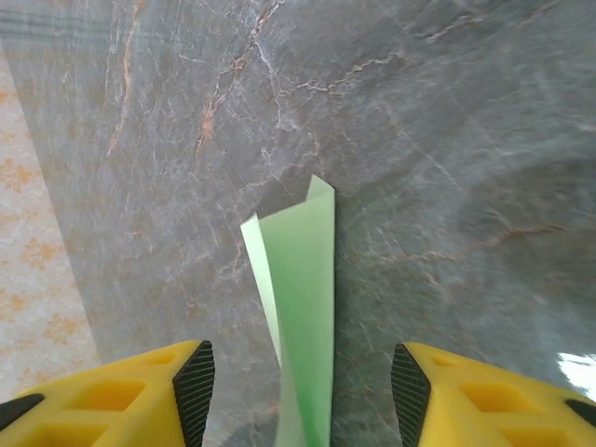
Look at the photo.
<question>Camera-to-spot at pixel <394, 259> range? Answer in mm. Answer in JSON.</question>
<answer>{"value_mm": 138}</answer>
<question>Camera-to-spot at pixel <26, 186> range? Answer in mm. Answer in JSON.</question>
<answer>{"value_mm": 641}</answer>
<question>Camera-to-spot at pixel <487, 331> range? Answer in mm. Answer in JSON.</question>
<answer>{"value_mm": 118}</answer>
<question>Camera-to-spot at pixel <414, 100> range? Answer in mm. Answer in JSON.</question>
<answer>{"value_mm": 117}</answer>
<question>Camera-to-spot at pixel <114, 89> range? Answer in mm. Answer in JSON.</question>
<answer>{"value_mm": 295}</answer>
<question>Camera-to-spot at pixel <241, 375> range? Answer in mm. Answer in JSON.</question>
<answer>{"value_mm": 253}</answer>
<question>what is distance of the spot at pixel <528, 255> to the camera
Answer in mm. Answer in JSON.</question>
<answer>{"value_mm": 104}</answer>
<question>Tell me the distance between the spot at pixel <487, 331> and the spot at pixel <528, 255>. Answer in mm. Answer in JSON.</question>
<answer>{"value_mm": 30}</answer>
